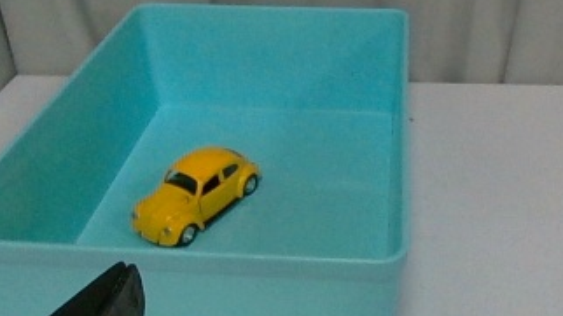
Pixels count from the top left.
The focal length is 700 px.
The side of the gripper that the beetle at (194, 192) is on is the left.
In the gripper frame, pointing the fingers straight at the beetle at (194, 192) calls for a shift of 11.2 cm to the left and 20.7 cm down.
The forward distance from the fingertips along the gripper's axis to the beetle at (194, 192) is 30.6 cm.
